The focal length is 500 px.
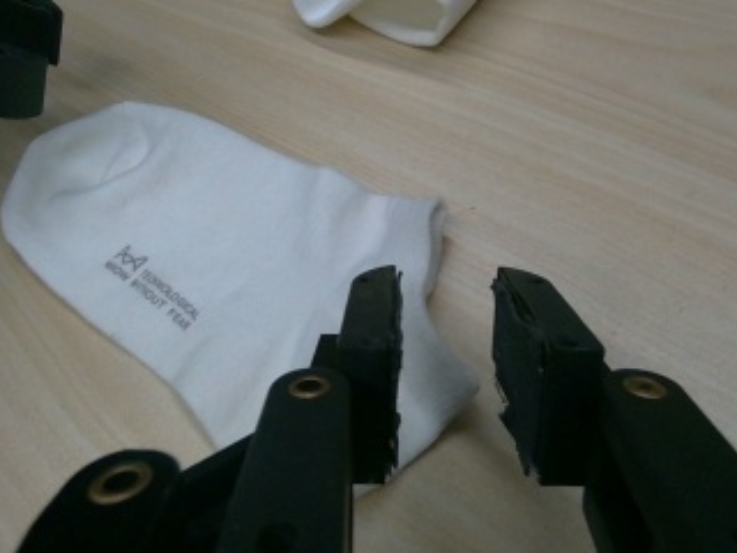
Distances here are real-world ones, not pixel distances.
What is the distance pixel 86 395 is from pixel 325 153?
0.349 ft

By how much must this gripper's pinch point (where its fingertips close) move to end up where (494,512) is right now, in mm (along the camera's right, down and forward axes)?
(12, 48, 1)

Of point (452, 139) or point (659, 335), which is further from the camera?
point (452, 139)

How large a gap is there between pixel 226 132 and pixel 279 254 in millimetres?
60

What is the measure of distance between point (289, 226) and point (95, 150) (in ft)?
0.298

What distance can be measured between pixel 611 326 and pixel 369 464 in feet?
0.265

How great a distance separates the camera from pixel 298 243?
0.160 m

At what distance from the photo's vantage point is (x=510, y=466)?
0.381 ft

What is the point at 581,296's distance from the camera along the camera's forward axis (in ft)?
0.433

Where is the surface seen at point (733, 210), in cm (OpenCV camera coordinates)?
(10.3, -1.9, 13.4)

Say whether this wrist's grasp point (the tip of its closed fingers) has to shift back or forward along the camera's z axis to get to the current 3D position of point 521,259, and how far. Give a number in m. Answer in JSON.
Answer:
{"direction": "forward", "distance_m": 0.030}

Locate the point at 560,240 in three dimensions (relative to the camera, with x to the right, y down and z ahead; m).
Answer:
(0.056, -0.010, 0.141)

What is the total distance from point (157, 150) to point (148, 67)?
0.196 feet

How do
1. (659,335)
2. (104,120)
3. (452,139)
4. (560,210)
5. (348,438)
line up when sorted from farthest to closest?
(104,120), (452,139), (560,210), (659,335), (348,438)

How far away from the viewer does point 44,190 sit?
0.195 meters

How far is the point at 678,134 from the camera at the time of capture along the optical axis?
15.0 cm

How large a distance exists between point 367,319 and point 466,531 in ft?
0.208

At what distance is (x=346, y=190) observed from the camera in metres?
0.165

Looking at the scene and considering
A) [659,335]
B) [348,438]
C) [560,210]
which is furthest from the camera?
[560,210]

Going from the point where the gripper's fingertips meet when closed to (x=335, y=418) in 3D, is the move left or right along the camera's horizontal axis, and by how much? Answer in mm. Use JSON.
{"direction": "left", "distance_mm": 21}

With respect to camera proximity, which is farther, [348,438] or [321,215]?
[321,215]

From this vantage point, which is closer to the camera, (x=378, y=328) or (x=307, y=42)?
(x=378, y=328)

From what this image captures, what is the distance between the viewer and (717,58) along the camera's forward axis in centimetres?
16.1

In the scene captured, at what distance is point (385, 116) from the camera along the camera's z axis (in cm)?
18.0

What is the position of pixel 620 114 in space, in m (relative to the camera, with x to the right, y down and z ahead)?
(0.083, -0.053, 0.158)

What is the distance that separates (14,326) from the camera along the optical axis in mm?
170

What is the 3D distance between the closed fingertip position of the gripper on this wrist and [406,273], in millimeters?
33
